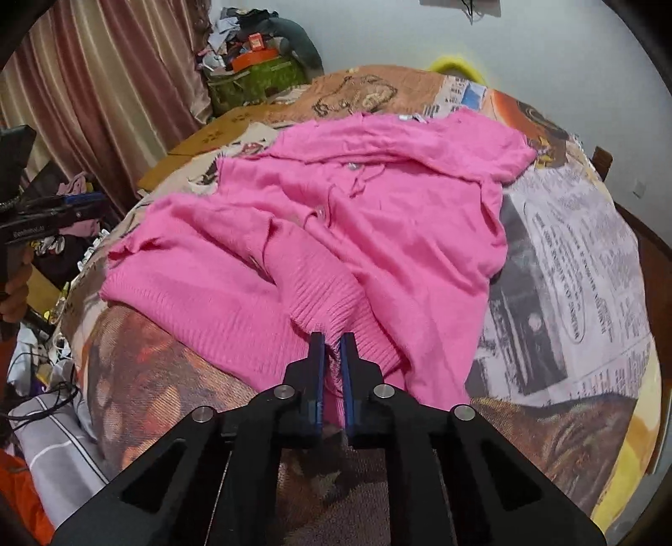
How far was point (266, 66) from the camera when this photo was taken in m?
1.124

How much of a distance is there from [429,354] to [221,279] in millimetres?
125

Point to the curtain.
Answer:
(104, 83)

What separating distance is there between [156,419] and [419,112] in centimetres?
56.9

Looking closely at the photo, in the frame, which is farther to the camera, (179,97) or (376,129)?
(179,97)

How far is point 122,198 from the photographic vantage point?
1.222 meters

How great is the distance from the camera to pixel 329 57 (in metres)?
1.200

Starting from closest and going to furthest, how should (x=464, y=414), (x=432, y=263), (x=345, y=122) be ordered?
(x=464, y=414), (x=432, y=263), (x=345, y=122)

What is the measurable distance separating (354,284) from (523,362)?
125 millimetres

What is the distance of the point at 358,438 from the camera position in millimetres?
65

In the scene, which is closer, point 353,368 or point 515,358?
point 353,368

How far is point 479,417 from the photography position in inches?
2.36

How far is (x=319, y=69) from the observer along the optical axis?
130.1 centimetres

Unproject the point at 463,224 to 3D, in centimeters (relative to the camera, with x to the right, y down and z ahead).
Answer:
(11.2, -4.6, 19.1)

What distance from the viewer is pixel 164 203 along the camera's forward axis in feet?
0.701

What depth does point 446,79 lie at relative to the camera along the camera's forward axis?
0.496m

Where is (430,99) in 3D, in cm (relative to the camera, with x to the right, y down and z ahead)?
(23.4, -41.2, 45.3)

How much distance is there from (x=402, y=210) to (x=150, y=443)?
9.51 inches
